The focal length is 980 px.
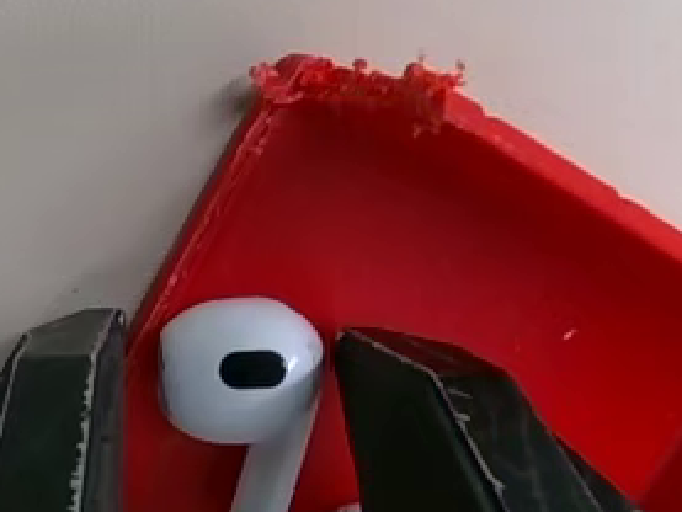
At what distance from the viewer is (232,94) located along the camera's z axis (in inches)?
4.18

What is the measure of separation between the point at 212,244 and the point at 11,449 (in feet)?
0.140

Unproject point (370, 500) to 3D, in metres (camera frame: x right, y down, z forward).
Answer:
(0.003, 0.022, 0.090)

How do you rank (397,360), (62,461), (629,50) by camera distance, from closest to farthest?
(62,461) < (397,360) < (629,50)

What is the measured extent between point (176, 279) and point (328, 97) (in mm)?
25

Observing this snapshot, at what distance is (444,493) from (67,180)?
0.172 feet

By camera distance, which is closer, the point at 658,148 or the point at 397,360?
the point at 397,360

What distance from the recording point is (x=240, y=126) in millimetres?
105

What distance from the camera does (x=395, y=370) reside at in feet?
0.283

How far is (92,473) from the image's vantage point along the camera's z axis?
66 mm

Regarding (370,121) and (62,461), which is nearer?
(62,461)

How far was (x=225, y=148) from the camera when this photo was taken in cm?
10.6

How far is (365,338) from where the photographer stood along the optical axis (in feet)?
0.306

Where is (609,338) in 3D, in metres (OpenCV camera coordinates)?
(0.030, 0.010, 0.119)

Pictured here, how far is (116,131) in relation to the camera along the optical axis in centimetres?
10.3

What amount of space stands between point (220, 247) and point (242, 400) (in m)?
0.017

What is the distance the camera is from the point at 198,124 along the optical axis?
0.105 m
